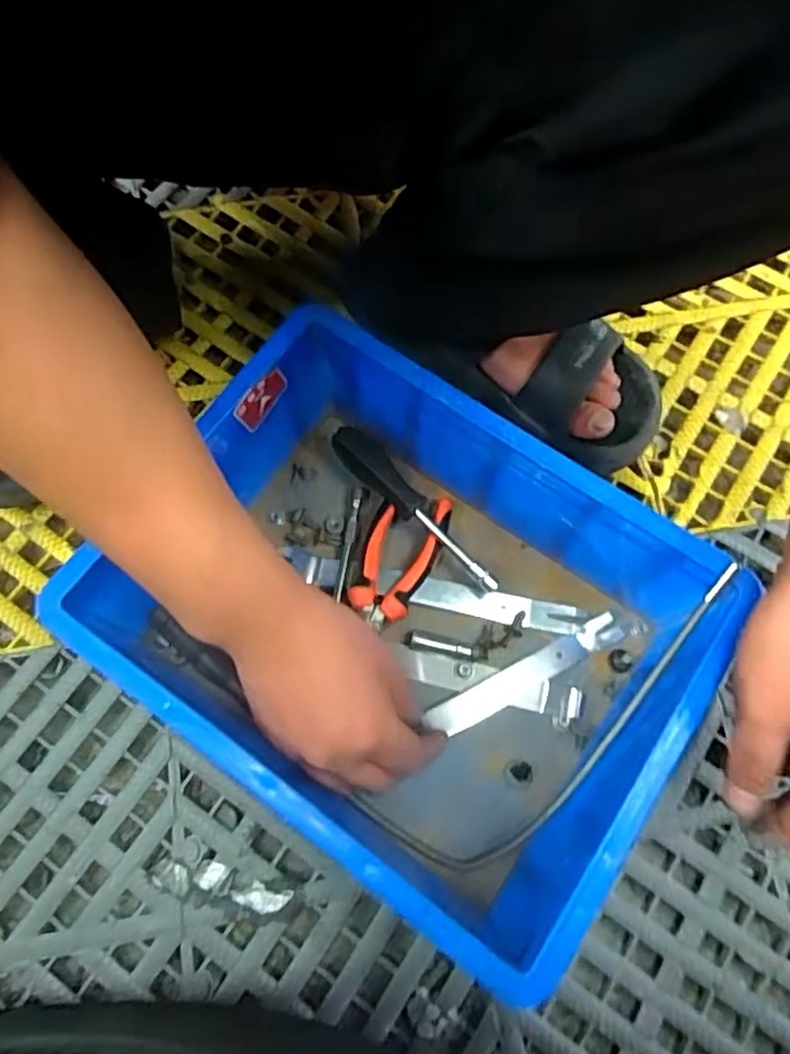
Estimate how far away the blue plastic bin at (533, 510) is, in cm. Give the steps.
Edges: (77, 549), (576, 952)
Actual size ≈ 42.0 cm
Size in pixels = √((576 - 77)² + (952 - 549)²) = 641 px
Focal length ≈ 670 px
Depth = focal length · actual size / size in pixels = 670 · 42.0 / 641 = 43.9 cm
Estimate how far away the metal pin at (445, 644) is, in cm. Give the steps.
Edges: (404, 637), (487, 654)
Actual size ≈ 6.2 cm
Size in pixels = √((487 - 404)² + (654 - 637)²) = 85 px
Depth = focal length · actual size / size in pixels = 670 · 6.2 / 85 = 48.9 cm
